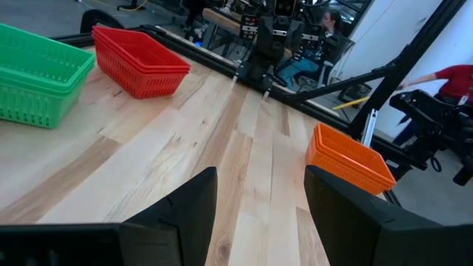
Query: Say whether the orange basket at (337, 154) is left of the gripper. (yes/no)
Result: No
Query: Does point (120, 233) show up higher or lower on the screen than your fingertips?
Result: In the frame, point (120, 233) appears lower than the fingertips.
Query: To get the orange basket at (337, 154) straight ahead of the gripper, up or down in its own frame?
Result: It's down.
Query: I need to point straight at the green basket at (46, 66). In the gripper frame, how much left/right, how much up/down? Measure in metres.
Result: Shift 0.28 metres to the left and 0.03 metres up.
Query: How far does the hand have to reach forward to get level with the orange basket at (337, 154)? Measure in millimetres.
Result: About 299 millimetres.
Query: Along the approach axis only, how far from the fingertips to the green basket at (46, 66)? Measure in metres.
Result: That'd be 0.25 metres.
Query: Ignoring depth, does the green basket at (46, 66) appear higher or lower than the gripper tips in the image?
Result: The green basket at (46, 66) is higher in the image.
